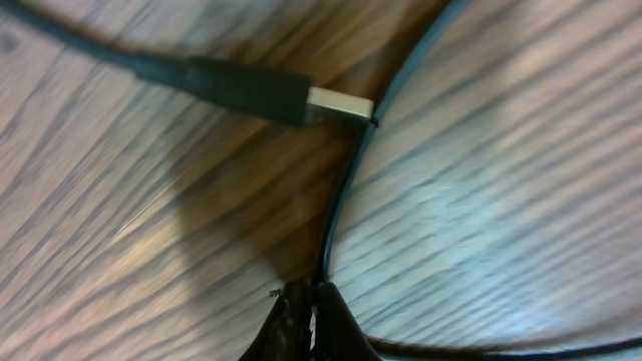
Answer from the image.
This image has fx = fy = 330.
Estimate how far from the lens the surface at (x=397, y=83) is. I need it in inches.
Approximately 3.0 in.
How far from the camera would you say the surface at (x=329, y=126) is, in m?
Its depth is about 0.081 m.
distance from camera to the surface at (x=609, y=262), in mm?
Estimated at 99 mm.
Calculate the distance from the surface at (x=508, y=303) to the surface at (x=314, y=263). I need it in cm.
roughly 6.5 cm
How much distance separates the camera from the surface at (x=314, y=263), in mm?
The camera is 98 mm from the surface at (x=314, y=263).
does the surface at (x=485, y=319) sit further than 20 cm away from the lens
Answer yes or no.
No
